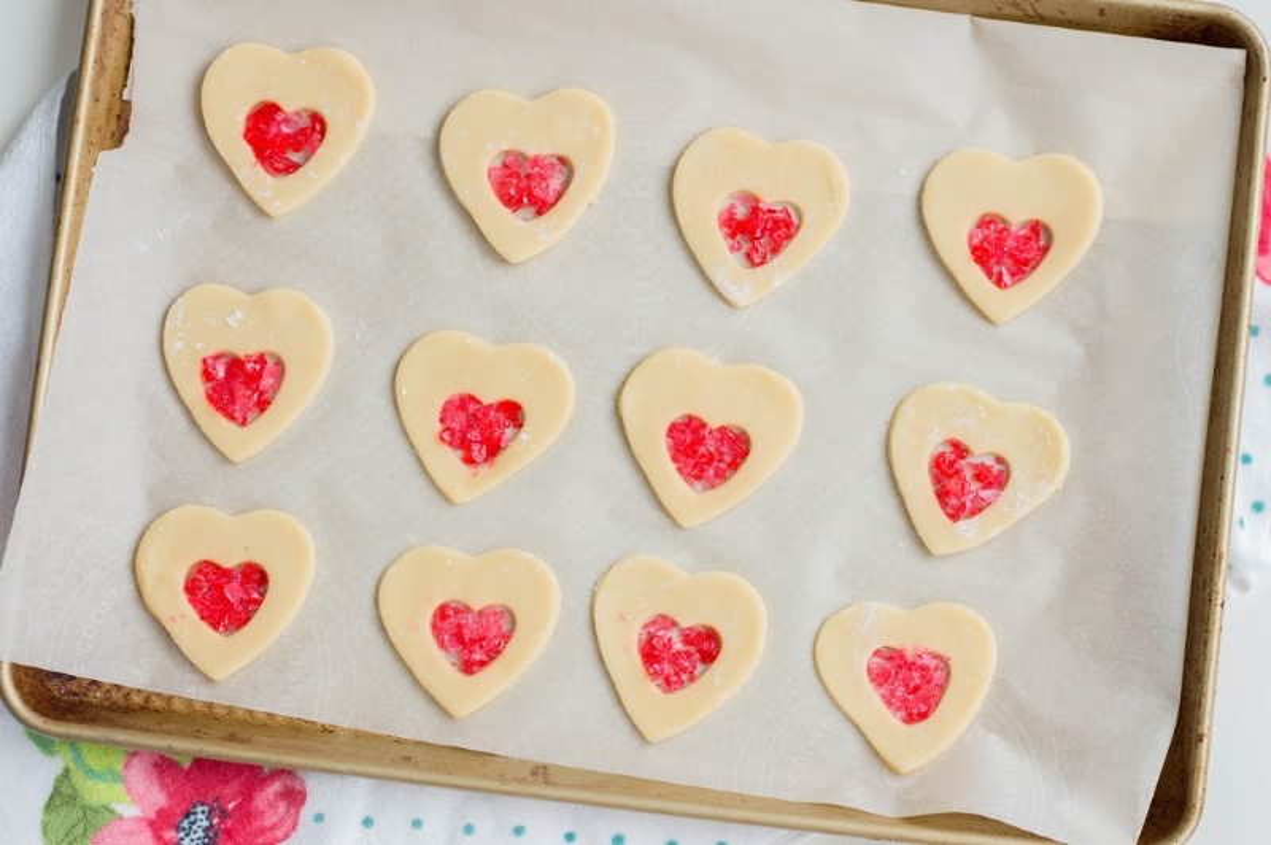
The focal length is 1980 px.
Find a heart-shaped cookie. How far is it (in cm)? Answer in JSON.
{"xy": [467, 620], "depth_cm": 73.1}
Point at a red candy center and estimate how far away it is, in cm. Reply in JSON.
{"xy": [706, 451], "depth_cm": 73.7}
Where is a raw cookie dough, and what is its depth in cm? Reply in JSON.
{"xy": [232, 553], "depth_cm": 73.0}
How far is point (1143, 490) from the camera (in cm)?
72.8
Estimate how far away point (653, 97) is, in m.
0.743
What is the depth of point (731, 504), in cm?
73.4
